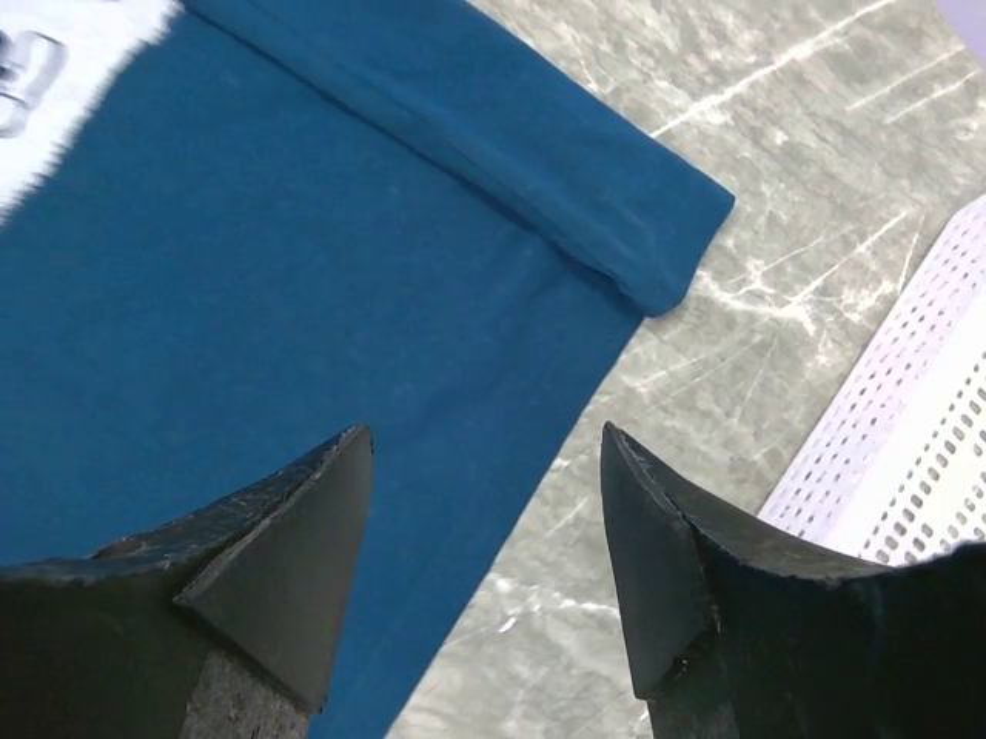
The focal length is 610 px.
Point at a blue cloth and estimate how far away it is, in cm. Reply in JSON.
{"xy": [330, 216], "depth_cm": 28.2}
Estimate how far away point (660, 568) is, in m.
0.090
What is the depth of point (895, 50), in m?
0.347
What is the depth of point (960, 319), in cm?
25.6
